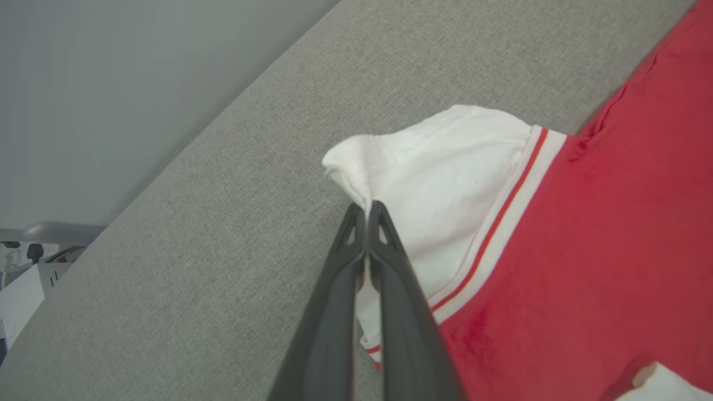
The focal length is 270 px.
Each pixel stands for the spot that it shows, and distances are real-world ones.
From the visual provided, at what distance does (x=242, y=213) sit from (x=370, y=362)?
0.424 ft

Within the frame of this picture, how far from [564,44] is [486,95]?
0.214ft

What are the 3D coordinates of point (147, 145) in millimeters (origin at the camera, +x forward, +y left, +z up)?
(426, 336, 72)

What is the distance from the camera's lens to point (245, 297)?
0.179 m

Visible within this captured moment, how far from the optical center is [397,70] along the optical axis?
0.661 feet

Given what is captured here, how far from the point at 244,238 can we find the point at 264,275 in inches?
1.21

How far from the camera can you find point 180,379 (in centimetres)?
17.4

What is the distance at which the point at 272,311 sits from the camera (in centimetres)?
17.3

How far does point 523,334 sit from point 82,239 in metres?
0.679

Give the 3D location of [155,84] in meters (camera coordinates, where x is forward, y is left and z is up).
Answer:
(0.365, 0.277, 0.146)

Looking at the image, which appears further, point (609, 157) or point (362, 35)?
point (362, 35)

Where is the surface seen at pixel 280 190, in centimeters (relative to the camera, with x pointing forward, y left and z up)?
(19.4, 5.5, 0.0)

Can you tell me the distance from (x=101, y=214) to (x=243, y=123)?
0.448m

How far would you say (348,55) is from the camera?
217mm

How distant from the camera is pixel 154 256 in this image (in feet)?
0.673

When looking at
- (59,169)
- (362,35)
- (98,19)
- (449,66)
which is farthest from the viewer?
(59,169)

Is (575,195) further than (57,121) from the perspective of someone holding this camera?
No

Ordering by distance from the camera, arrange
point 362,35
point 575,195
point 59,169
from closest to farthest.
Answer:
1. point 575,195
2. point 362,35
3. point 59,169

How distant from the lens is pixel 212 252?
0.633 feet

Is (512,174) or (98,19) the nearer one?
(512,174)

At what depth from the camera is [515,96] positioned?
0.580 ft

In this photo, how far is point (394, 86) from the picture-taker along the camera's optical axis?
198 mm

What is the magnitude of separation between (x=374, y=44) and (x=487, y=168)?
134 mm
